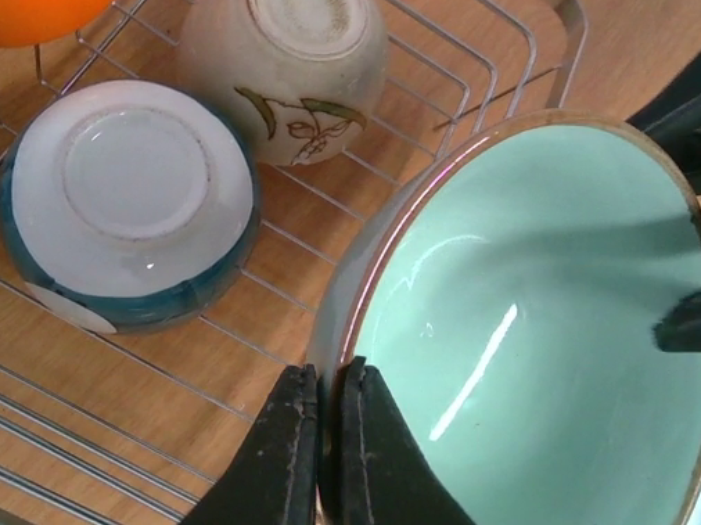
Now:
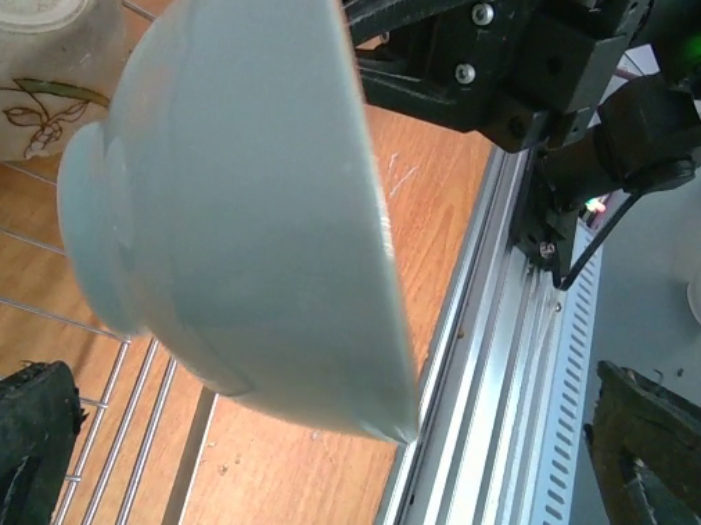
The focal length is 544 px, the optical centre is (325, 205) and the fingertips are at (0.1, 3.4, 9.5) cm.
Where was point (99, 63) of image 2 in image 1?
[362, 87]
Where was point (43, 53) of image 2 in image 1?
[326, 78]
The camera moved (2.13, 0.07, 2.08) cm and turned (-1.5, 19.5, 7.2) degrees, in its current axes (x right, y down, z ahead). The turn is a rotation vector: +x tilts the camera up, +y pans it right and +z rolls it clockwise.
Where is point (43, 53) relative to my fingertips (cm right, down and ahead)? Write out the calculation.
Match in image 1: (326, 78)
Lens distortion: small
Without the rotation = (326, 78) rotated by (1.5, -19.5, -7.2) degrees = (115, 67)
Parallax in x = 115 - 43 = 72 px
Pixels from centre = 115 - 325 = -210 px
Depth = (focal length × move right - pixels from centre × move ahead) / parallax = (544 × 2.13 - (-210) × 2.08) / 72 = (1158.72 - (-436.8)) / 72 = 1595.52 / 72 = 22.2 cm
Right of the camera = (x - centre x) × depth / focal length = (43 - 325) × 22.2 / 544 = -11.5 cm
Down from the camera = (y - centre y) × depth / focal length = (53 - 205) × 22.2 / 544 = -6.2 cm
Offset = (right, down, depth) - fingertips = (-11.5, -6.2, 22.2) - (0.1, 3.4, 9.5) = (-11.6, -9.6, 12.7) cm
Between the fingers? no
